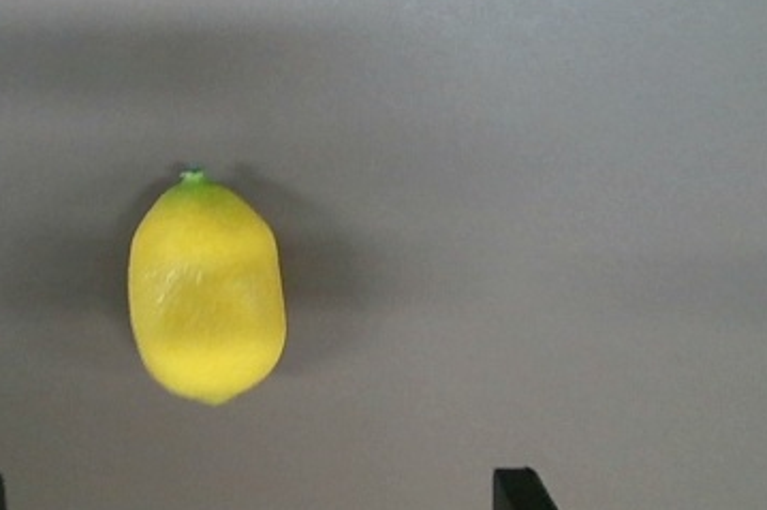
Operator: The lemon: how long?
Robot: roughly 9.2 centimetres
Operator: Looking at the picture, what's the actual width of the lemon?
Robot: roughly 6.0 centimetres
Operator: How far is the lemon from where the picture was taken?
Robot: roughly 30.3 centimetres
